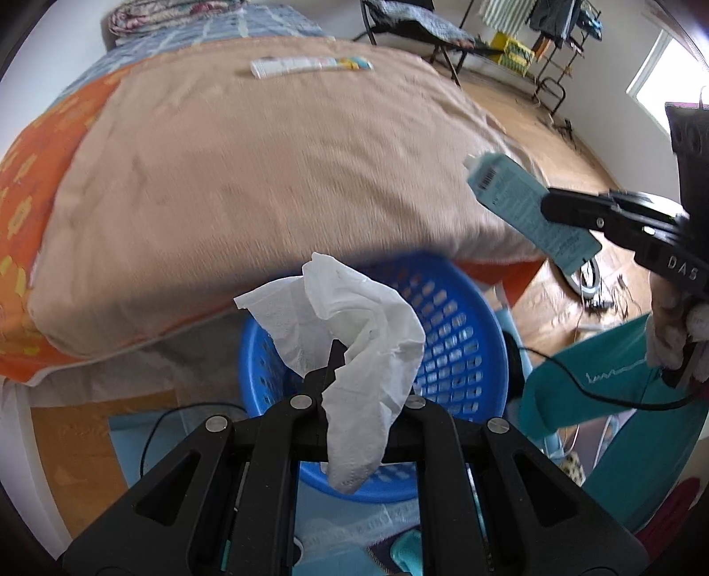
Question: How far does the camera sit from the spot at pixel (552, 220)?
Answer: Around 0.134 m.

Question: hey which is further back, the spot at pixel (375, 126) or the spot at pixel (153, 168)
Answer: The spot at pixel (375, 126).

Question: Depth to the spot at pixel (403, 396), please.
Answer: Around 0.076 m.

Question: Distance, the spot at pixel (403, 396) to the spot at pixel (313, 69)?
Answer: Around 0.432 m.

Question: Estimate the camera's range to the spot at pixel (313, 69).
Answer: Around 0.318 m.

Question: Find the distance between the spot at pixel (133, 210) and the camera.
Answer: Around 0.164 m.

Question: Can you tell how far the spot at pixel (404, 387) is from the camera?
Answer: Around 0.077 m.

